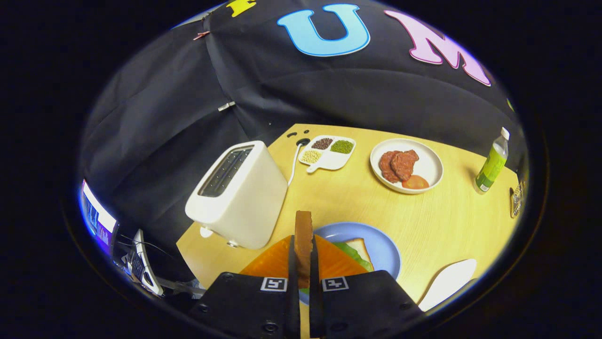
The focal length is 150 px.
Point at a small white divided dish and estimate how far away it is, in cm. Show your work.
Location: (329, 160)
Opposite edges: (298, 156), (354, 149)
Size in pixels = √((354 - 298)² + (156 - 149)²) = 56 px
Actual size ≈ 17.2 cm
Distance = focal length · actual size / size in pixels = 150 · 17.2 / 56 = 46.1 cm
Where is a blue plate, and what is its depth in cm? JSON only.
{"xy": [383, 245], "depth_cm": 21.8}
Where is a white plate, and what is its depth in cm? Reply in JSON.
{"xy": [425, 162], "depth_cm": 32.7}
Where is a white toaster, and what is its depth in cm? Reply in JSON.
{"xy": [240, 193], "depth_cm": 22.8}
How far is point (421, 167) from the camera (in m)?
0.32
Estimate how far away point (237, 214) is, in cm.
21.7
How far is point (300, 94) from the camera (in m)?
0.59
